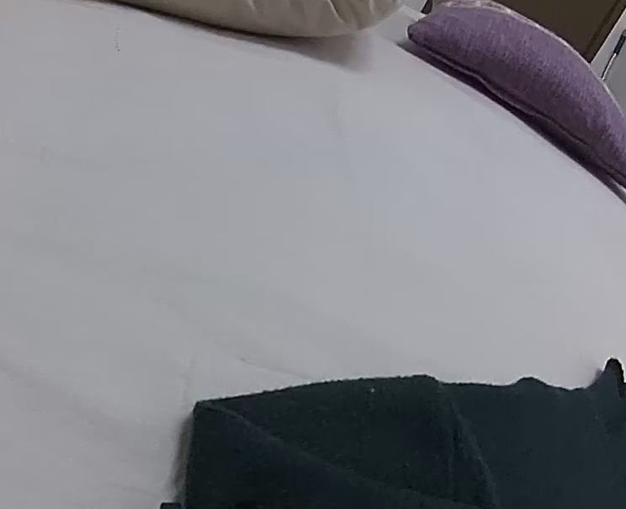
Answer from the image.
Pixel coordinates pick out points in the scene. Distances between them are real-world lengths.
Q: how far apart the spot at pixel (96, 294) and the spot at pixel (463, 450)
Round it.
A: 12 cm.
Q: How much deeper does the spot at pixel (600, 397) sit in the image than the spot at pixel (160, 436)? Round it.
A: 10 cm.
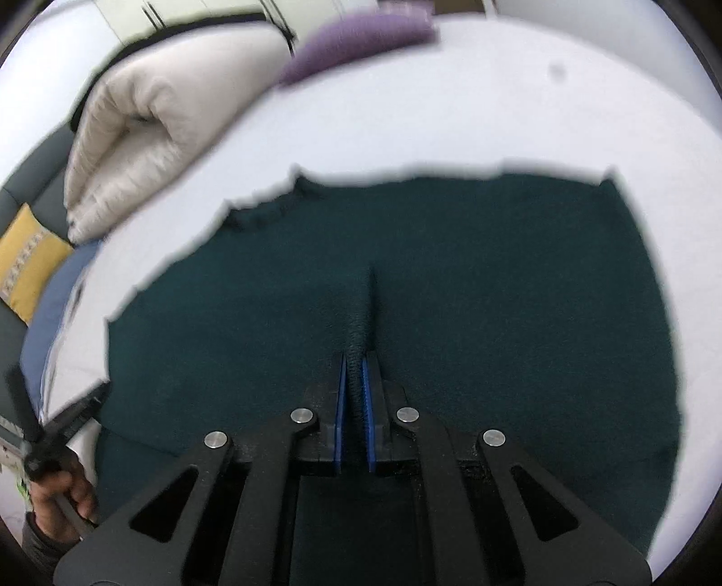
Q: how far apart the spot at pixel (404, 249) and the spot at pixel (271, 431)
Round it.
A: 12 cm.
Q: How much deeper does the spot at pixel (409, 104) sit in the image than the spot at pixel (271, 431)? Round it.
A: 21 cm.
